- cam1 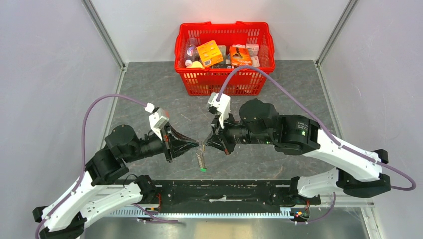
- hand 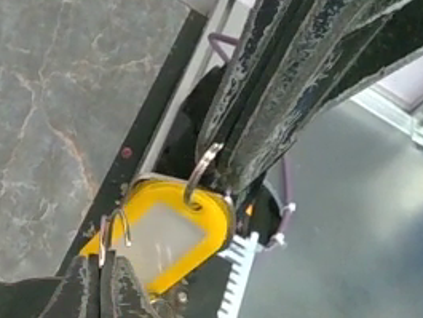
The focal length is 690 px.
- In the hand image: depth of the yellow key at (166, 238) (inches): 6.1
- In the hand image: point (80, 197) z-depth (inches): 23.2
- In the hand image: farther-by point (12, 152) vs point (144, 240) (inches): 16.6
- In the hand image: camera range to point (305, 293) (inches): 25.7
